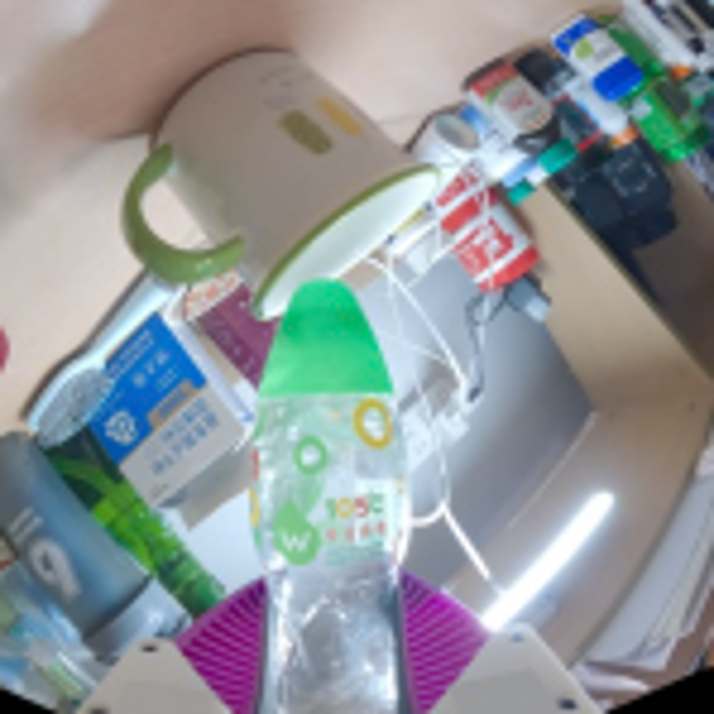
**Please report the distance between the lens and point 491,486. Give it in inches. No need to be exact. Tell me briefly.**
Close to 26 inches.

**Please tell me the depth of point 150,481 as seen from the camera. Give it in inches. No need to be exact. Tell me briefly.**
It's 13 inches away.

**does point 21,663 sit closer to the lens than point 103,122 does**
no

**20 inches: is point 658,539 farther than that from the camera?**
no

**What is the Euclidean distance between point 103,122 and point 208,165? Give it in inches. No need to be exact. Tell me briefly.**
I get 2 inches.

**Where along the depth axis is point 64,241, counting from the camera? Give it in inches. No need to be exact. Tell me briefly.**
I'd estimate 6 inches.

